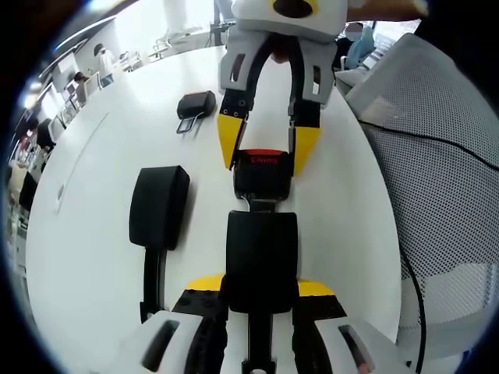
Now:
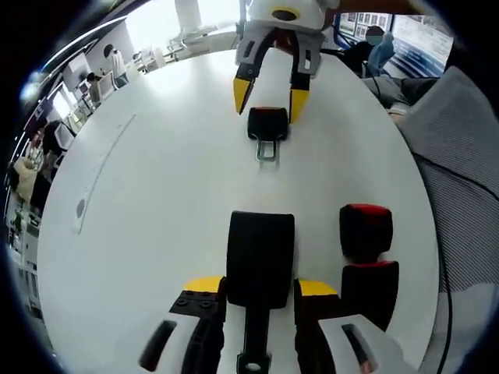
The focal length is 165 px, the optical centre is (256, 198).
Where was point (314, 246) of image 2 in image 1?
[213, 191]
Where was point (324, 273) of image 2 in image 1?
[222, 218]
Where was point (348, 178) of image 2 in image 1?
[264, 133]
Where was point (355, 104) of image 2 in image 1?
hidden
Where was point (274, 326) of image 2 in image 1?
[170, 272]
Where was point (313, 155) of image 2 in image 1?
hidden
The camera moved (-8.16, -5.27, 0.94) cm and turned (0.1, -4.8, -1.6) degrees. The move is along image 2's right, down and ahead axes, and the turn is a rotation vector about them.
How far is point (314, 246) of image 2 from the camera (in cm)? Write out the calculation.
Same point in image 1: (213, 191)
Lens distortion: small
With the camera's turn undone = (213, 191) rotated by (-0.1, 4.8, 1.6) degrees = (228, 190)
Disparity in x = 228 - 314 = -86 px
Pixels from centre = 228 - 256 = -28 px
Depth = (focal length * move right - pixels from centre * move ahead) / disparity = (165 * (-8.16) - (-28) * 0.94) / (-86) = (-1346.4 - (-26.32)) / (-86) = -1320.08 / (-86) = 15.3 cm
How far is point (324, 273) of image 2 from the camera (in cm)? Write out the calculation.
Same point in image 1: (222, 218)
Lens distortion: too large to triangulate
Depth by eye ≈ 13.3 cm
